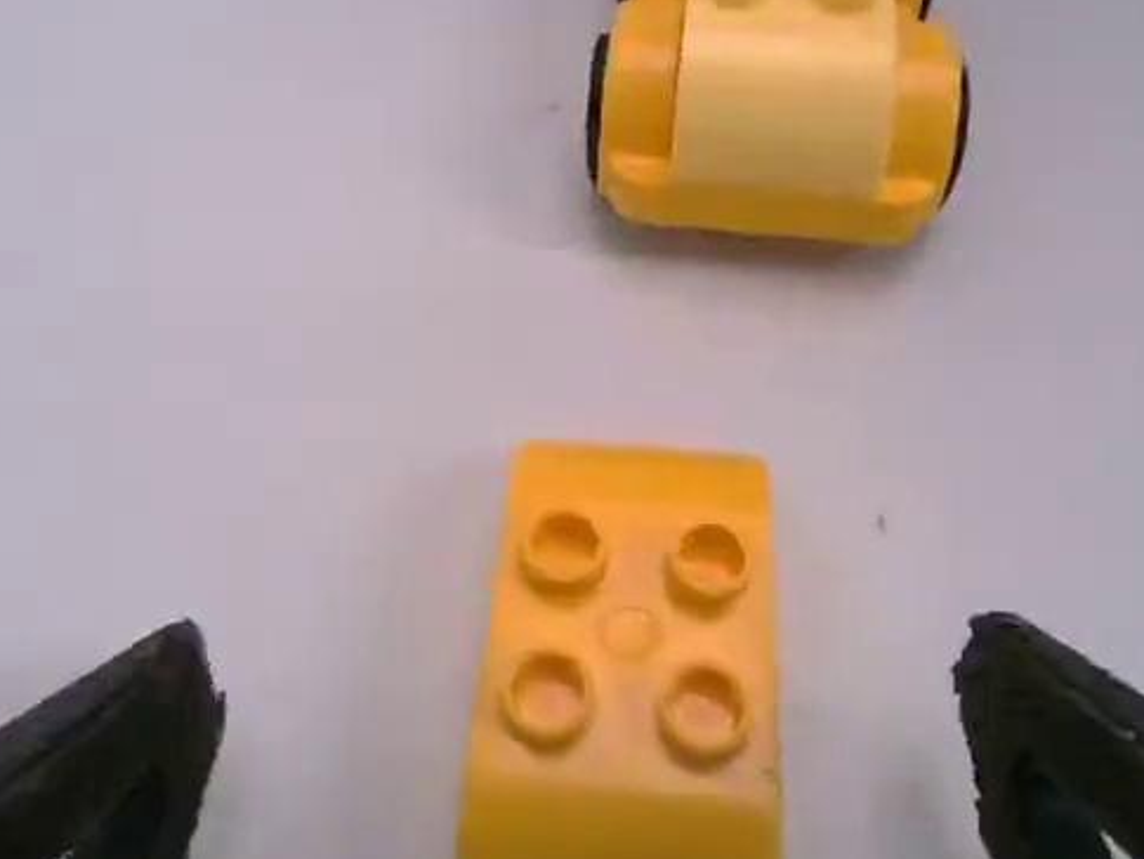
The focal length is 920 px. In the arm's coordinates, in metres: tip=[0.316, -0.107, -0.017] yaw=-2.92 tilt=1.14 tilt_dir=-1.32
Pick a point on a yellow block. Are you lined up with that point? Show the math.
Yellow block: at (626, 751)
Spot straight below the gripper: (591, 669)
Error right in the image ≈ 0.003 m
Error up in the image ≈ -0.008 m
Image right, in the arm's axes = (cos(yaw), sin(yaw)) = (cos(-2.92), sin(-2.92)) = (-0.976, -0.220)
Image up, in the arm's axes = (-sin(yaw), cos(yaw)) = (0.220, -0.976)
Move = error right * image right + error up * image up = 0.003 * (-0.976, -0.220) + (-0.008) * (0.220, -0.976) = (-0.005, 0.007) m
New position = tip + move = (0.316, -0.107) + (-0.005, 0.007) = (0.311, -0.100) m
Distance to move = sqrt((-0.005)^2 + 0.007^2) = 0.009 m
Lined up (within 0.02 m)? 0.009 < 0.02, so yes
